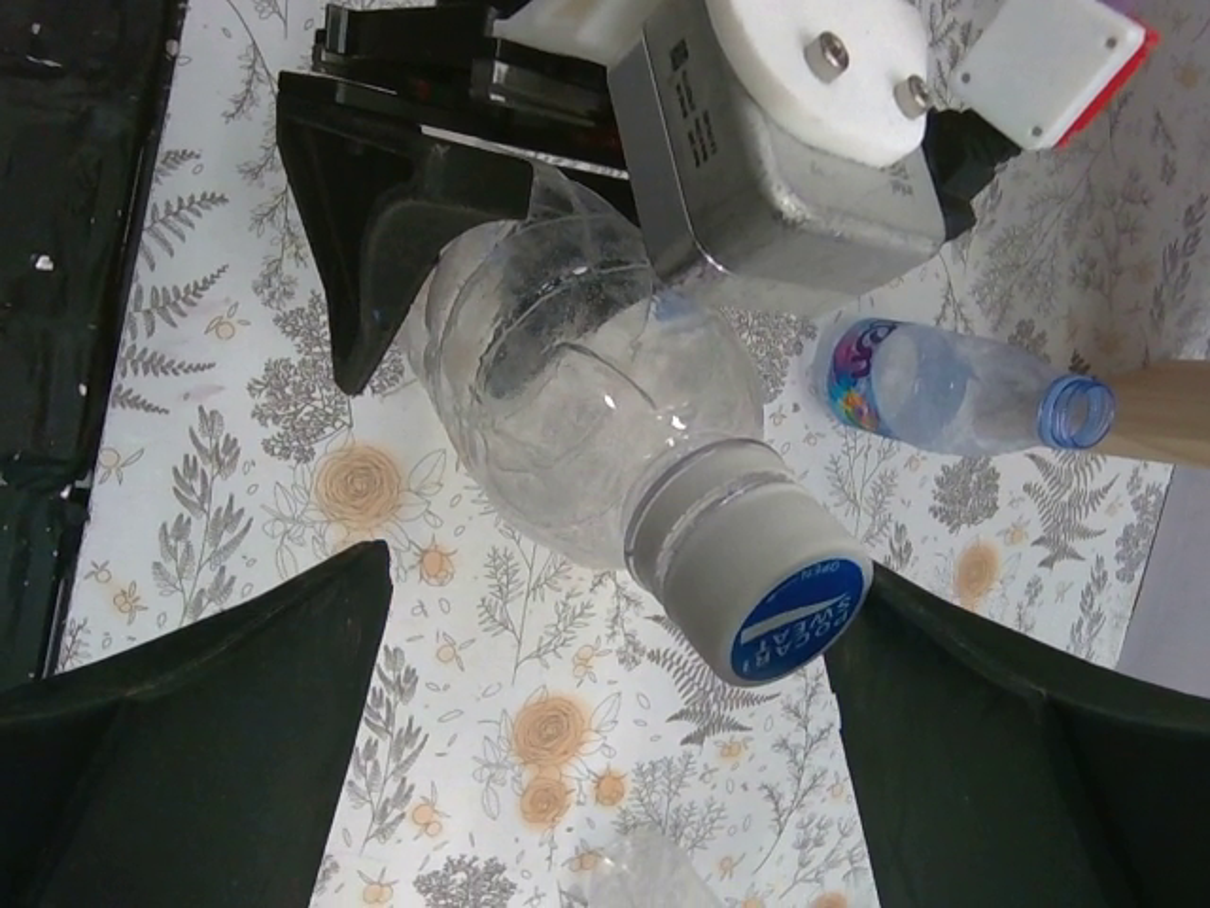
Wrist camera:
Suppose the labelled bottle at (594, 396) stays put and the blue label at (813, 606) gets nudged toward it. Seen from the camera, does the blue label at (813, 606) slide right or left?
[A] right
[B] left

B

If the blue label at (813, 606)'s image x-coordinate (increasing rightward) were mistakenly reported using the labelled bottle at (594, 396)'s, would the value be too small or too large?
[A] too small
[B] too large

A

